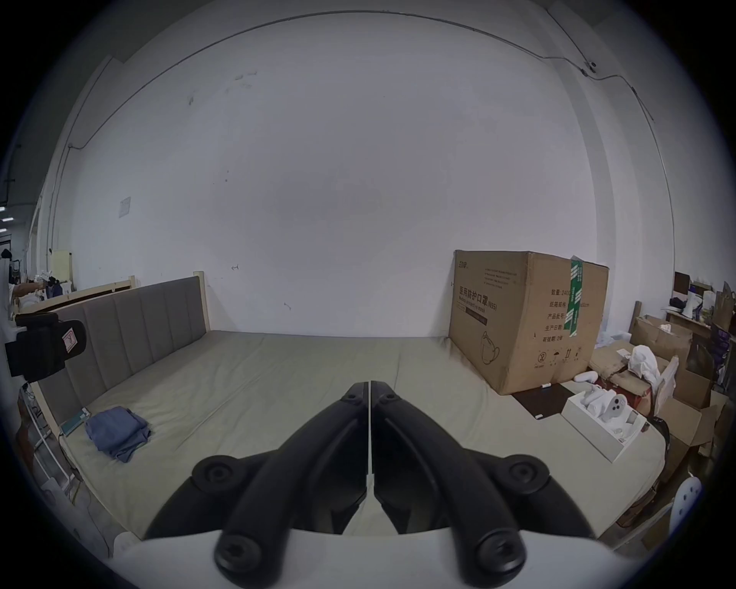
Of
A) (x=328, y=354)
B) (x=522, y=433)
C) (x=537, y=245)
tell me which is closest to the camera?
(x=522, y=433)

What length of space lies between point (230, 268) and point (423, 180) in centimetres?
122.1

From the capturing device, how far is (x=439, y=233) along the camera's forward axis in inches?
43.56

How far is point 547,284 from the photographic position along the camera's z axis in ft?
1.790

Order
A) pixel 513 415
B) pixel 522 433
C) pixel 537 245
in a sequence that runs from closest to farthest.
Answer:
pixel 522 433
pixel 513 415
pixel 537 245

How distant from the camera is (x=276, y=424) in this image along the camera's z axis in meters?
0.498

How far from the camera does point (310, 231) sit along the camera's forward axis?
3.642 feet

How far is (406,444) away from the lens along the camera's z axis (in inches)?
2.49

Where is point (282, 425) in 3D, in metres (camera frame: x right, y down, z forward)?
(-0.234, 0.358, 0.498)

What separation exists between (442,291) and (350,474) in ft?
3.887

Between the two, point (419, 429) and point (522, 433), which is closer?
point (419, 429)

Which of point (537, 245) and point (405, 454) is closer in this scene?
point (405, 454)

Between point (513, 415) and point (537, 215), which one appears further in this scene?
point (537, 215)

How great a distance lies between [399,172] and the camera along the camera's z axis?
1.041 meters

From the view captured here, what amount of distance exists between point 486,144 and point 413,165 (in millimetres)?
503

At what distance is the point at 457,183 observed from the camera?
1.043 metres

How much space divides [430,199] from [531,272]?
70.7 cm

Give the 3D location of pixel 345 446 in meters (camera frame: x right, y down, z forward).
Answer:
(-0.008, 0.054, 0.066)

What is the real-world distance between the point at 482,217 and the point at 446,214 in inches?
8.78

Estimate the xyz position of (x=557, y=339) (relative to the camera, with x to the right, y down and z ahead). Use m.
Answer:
(0.687, 0.162, 0.578)

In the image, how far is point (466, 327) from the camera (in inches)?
38.55

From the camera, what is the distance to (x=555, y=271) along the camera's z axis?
1.762 ft

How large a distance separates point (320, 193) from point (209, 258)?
0.806m
